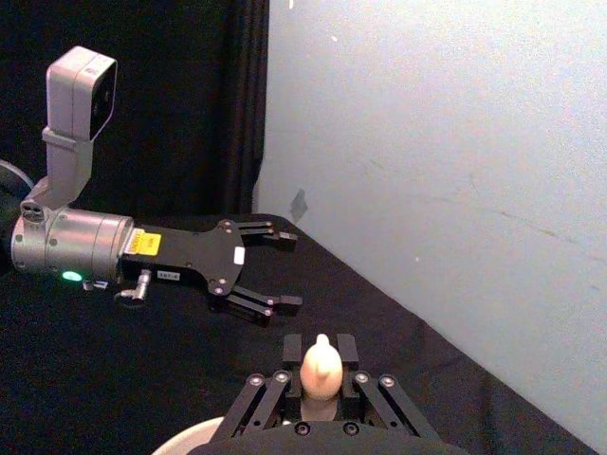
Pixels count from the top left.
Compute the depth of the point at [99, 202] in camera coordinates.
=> 0.869 m, roughly.
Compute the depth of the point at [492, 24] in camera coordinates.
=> 0.407 m, roughly.
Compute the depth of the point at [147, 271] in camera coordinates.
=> 0.298 m, roughly.
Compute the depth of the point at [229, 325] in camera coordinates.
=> 0.446 m, roughly.
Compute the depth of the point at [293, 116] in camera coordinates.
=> 0.796 m, roughly.
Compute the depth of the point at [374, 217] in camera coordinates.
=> 0.598 m, roughly.
